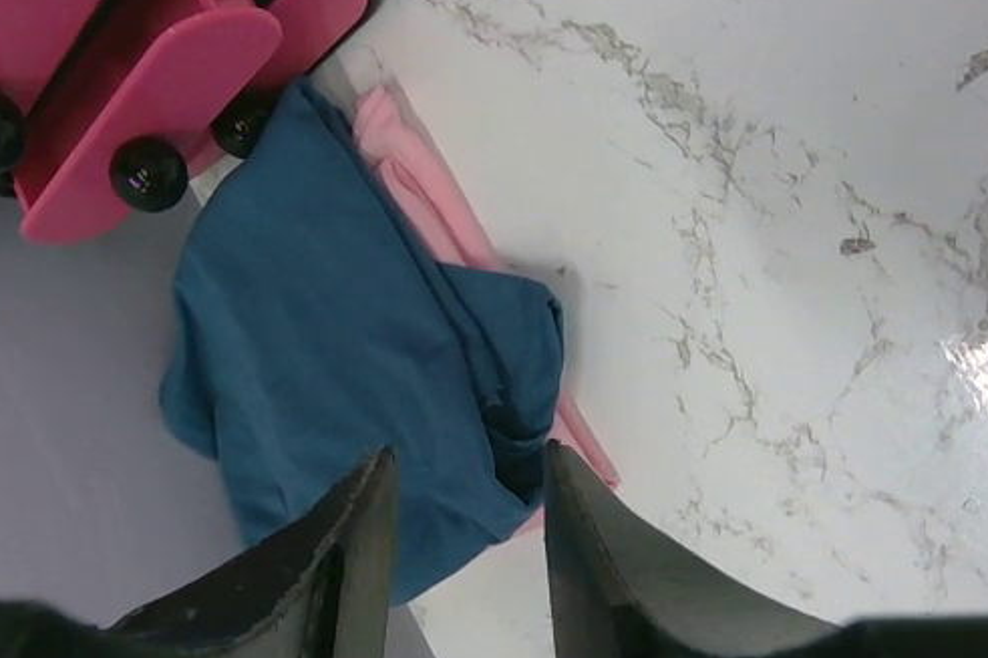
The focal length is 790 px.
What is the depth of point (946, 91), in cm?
23.6
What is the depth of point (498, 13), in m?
0.32
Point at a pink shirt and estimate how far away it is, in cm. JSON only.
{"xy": [419, 190], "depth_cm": 35.3}
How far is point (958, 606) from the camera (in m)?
0.27
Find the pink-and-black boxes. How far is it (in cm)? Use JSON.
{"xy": [43, 57], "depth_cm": 27.7}
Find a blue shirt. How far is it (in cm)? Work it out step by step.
Location: (343, 359)
Edges: (235, 170), (486, 549)
Span in pixels = sqrt((486 - 235)^2 + (549 - 170)^2) = 455 px
Physical span: about 21.3 cm
Distance = focal length * physical span / span in pixels = 790 * 21.3 / 455 = 37.0 cm
